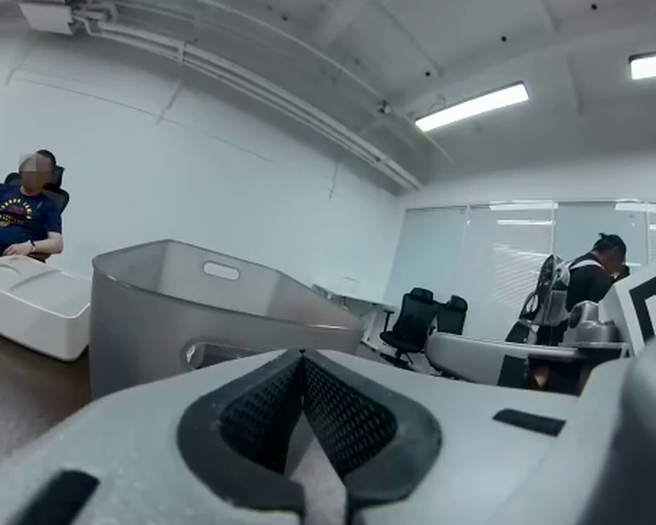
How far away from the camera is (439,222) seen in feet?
9.812

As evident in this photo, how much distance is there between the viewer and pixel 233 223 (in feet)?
7.730

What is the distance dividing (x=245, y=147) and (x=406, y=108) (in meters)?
2.279

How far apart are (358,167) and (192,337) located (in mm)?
3580

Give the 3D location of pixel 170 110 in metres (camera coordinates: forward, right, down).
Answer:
(1.726, -1.764, -1.749)

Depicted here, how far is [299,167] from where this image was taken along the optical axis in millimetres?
2730

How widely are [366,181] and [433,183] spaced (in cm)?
107.9

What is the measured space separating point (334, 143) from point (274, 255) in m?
1.919

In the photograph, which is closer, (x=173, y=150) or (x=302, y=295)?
(x=302, y=295)

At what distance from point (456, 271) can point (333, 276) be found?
1.689 meters

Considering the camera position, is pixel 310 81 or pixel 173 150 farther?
pixel 310 81

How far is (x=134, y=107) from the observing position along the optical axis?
4.855 ft

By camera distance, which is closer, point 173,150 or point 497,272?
point 173,150

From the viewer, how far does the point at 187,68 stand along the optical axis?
1706 mm

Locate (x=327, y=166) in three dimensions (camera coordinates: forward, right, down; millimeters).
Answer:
(2961, 12, -1398)

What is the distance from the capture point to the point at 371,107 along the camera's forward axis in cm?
256.7

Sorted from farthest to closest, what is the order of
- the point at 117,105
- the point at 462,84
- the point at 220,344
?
1. the point at 462,84
2. the point at 117,105
3. the point at 220,344

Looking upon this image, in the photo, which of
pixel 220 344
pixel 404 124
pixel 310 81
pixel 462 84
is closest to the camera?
pixel 220 344

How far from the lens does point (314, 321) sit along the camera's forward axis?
0.974ft

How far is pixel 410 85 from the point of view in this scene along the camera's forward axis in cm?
240.6

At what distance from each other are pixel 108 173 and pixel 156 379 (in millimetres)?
2778

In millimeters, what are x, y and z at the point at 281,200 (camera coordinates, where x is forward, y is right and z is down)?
(2642, -590, -794)

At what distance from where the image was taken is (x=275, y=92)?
6.233ft
